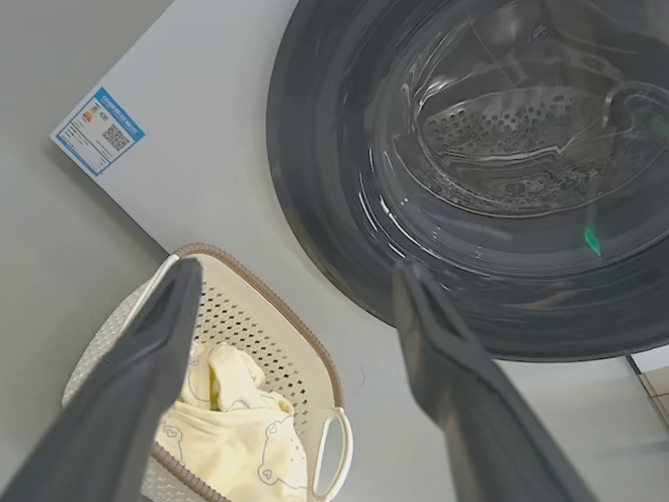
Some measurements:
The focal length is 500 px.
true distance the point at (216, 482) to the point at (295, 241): 25.7 cm.
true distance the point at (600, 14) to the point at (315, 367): 47.0 cm.
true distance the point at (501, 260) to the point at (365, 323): 18.1 cm.
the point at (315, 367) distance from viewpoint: 62.9 cm.
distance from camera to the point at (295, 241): 57.3 cm.
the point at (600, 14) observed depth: 39.7 cm.
